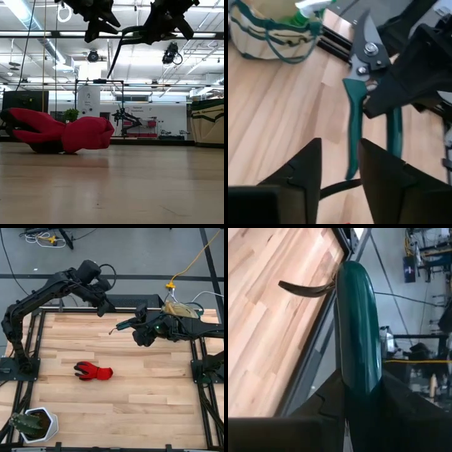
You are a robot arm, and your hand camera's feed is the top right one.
range to the beige canvas bag at pixel 274,34 from gripper tips (metres): 0.351
